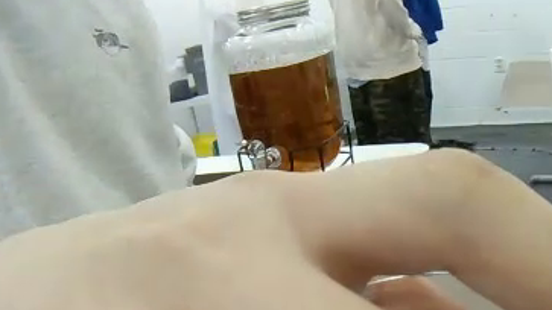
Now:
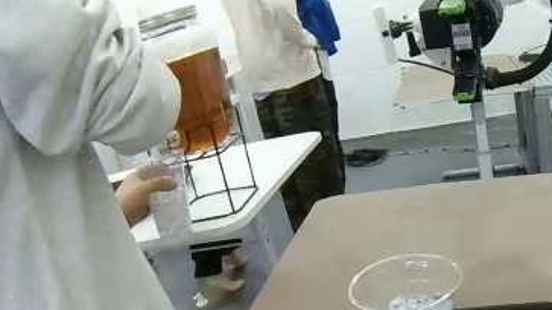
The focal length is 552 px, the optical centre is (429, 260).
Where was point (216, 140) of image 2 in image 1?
[324, 162]
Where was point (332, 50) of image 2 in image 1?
[432, 39]
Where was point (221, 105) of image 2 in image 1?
[331, 120]
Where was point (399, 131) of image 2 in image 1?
[488, 125]
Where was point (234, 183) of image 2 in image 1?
hidden
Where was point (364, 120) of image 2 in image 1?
[453, 110]
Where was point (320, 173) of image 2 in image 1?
hidden
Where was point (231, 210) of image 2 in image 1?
hidden
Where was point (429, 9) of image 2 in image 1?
out of view
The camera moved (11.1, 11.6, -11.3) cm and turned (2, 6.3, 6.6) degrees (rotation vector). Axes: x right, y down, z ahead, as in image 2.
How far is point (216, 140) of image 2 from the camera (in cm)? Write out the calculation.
Same point in image 1: (324, 162)
Lens distortion: too large to triangulate
Depth by eye ≈ 89.6 cm
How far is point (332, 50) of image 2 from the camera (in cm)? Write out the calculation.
Same point in image 1: (432, 39)
Lens distortion: too large to triangulate
Depth by eye ≈ 256.3 cm
